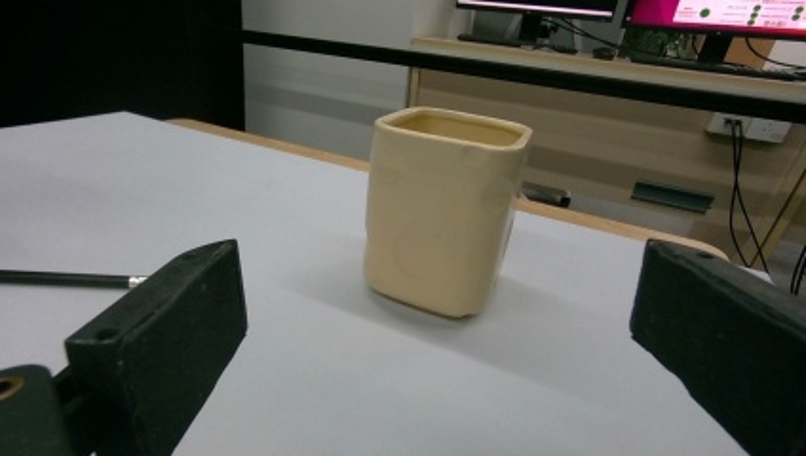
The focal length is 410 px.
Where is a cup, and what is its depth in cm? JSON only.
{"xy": [441, 209], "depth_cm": 21.6}
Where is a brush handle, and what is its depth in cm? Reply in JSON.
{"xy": [65, 280], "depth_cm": 24.1}
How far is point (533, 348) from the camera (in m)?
0.234
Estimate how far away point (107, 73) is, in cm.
132.7
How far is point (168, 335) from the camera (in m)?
0.063
